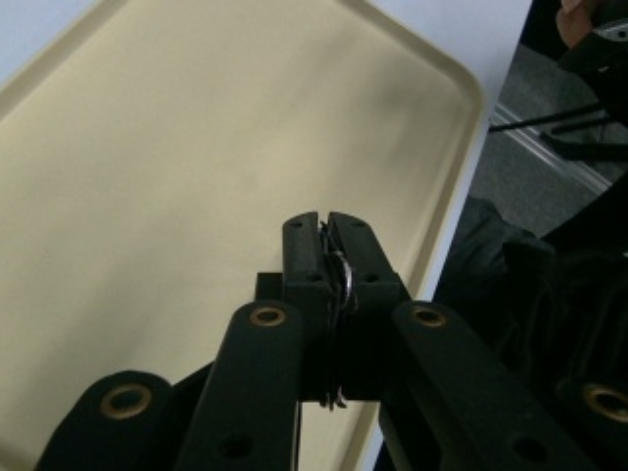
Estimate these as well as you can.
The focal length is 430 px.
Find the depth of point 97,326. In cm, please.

20.6

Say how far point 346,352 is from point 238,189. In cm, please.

19.3

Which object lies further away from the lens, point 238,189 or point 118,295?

point 238,189

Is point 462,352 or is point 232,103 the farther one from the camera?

point 232,103

